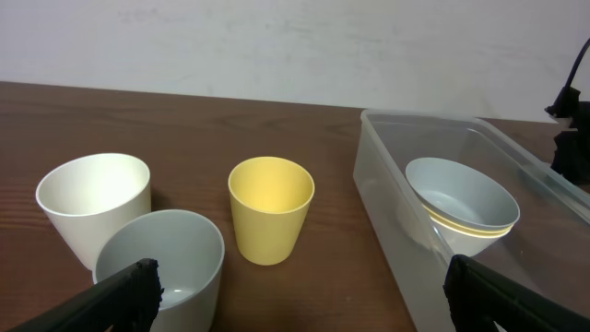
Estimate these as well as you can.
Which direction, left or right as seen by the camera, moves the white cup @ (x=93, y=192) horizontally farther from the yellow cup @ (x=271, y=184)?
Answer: left
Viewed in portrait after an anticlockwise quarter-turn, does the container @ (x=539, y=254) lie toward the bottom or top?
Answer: top
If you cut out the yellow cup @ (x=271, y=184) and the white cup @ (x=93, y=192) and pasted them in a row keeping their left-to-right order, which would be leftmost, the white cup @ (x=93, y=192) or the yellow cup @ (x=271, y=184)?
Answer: the white cup
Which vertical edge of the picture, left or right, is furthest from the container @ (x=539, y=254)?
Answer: left
